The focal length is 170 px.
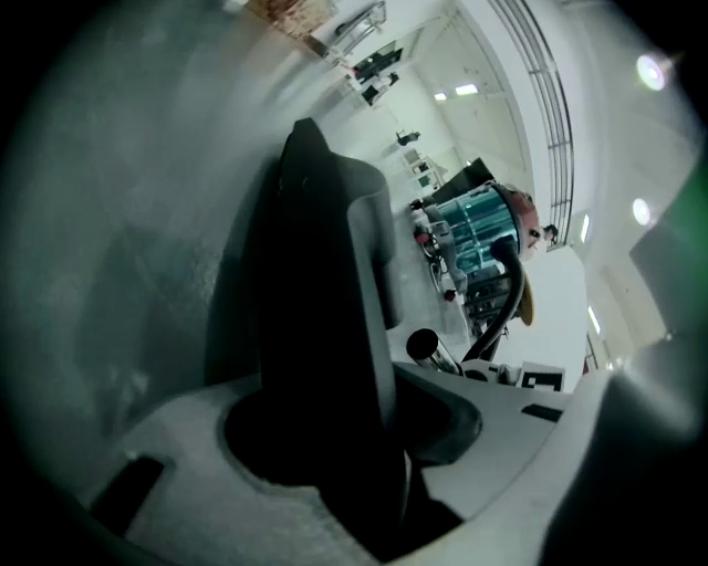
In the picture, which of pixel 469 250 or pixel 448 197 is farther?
pixel 448 197

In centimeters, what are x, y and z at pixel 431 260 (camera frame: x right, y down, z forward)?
(28.4, -7.7, 57.5)

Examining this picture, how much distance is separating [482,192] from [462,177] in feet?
0.90

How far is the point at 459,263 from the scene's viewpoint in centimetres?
52.3

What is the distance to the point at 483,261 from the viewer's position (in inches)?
19.49

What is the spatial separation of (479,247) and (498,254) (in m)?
0.07

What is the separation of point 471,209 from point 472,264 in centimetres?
19.0

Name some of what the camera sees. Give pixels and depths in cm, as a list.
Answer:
- teal vacuum canister (475, 232): 46.1 cm

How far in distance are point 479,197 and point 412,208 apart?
28.8cm

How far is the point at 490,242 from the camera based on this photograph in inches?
17.57

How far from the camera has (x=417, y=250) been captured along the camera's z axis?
1.642ft

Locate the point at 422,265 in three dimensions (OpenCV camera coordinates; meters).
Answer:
(0.205, -0.047, 0.483)

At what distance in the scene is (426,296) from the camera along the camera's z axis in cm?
42.7

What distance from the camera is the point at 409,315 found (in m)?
0.31

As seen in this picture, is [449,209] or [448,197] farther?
[448,197]

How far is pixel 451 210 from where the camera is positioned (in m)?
0.51

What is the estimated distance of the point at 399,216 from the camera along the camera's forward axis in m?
0.48
